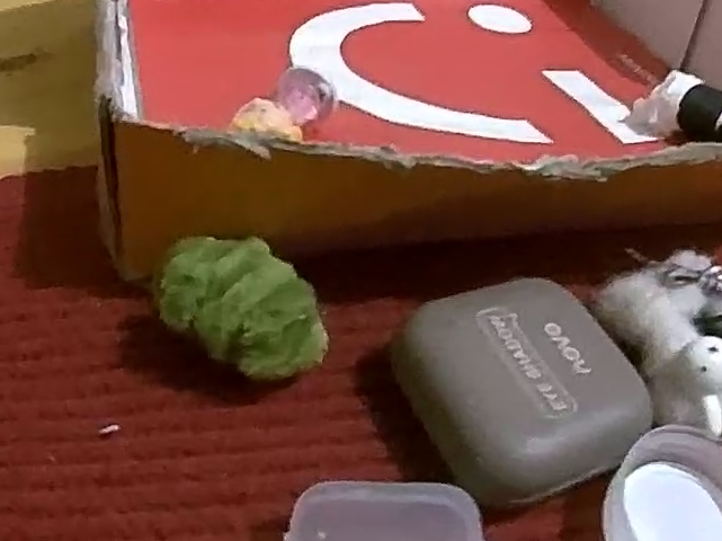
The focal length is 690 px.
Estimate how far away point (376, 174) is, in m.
0.140
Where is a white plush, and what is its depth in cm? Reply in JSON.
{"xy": [695, 346], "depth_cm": 14.0}
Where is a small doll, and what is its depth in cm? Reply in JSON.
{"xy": [284, 109], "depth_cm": 18.5}
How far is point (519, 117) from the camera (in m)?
0.236
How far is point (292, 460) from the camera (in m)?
0.139
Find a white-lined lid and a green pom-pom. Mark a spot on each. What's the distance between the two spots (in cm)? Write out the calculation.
White-lined lid: pixel (689, 532), depth ≈ 12.6 cm
Green pom-pom: pixel (239, 307), depth ≈ 13.4 cm
Offset in the image plane ≈ 10.4 cm
Depth offset = 13.4 − 12.6 = 0.8 cm
Distance = √(offset in the image plane² + depth offset²) = √(10.4² + 0.8²) = 10.4 cm
